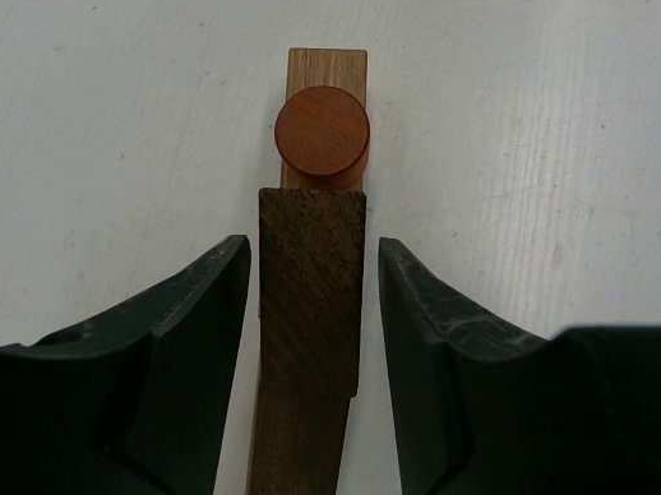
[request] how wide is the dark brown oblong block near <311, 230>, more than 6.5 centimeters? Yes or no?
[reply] no
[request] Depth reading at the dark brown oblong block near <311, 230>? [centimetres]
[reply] 13.8
